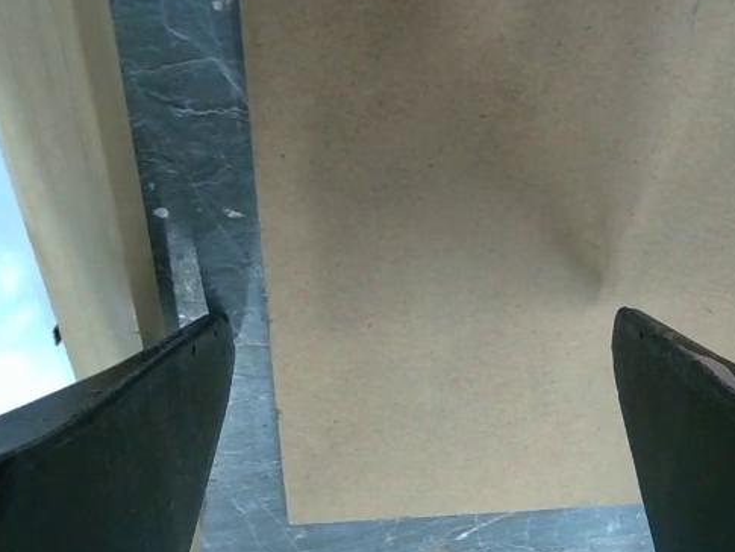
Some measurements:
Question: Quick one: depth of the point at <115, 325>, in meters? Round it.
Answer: 0.15

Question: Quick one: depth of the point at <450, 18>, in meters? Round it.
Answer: 0.11

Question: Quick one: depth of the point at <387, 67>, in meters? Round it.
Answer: 0.11

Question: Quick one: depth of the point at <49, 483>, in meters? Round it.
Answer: 0.08

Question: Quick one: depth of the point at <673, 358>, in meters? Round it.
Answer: 0.11

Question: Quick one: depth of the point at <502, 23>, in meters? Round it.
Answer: 0.11

